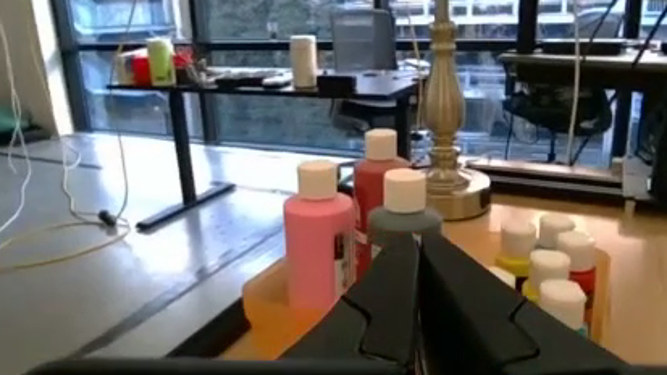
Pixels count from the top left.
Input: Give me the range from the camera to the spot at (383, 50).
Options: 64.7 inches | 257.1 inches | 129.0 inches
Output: 129.0 inches
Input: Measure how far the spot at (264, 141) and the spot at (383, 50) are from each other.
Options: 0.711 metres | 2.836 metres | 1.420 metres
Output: 1.420 metres
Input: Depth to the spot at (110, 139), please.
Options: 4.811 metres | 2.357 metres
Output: 4.811 metres
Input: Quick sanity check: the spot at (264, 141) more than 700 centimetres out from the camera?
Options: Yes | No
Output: No
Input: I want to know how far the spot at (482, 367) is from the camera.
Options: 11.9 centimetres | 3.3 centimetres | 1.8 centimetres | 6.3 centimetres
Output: 6.3 centimetres
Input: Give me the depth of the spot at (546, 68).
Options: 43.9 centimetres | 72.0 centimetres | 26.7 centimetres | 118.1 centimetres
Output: 118.1 centimetres
